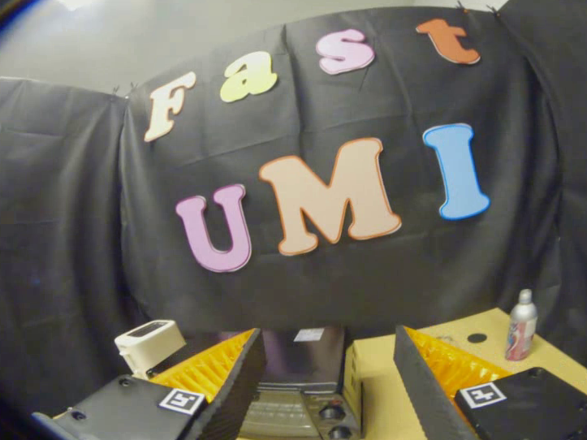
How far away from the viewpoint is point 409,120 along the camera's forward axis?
65.8 centimetres

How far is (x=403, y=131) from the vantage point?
665mm

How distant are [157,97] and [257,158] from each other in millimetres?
680

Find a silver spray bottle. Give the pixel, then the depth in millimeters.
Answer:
[521,327], 332 millimeters

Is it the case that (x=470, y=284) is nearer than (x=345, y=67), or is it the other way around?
(x=470, y=284)

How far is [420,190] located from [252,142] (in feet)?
1.74

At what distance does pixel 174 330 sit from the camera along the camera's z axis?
0.71 metres

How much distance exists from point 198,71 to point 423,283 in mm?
1232

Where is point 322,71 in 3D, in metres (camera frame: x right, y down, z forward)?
(0.075, -0.556, 0.734)

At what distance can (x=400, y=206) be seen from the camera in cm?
67.8

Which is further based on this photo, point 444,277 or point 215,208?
point 215,208

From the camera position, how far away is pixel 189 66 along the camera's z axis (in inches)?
36.16

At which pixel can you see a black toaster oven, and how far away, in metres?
[303, 392], 0.269 metres

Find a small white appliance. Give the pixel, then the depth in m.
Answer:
[148,343], 0.581 m

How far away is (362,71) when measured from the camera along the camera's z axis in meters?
0.69

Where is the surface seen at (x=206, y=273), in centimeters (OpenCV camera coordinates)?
(-30.2, 20.7, 86.3)

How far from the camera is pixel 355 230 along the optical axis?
709 millimetres

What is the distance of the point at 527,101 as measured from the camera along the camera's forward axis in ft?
1.72

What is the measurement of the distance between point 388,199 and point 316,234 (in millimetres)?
229
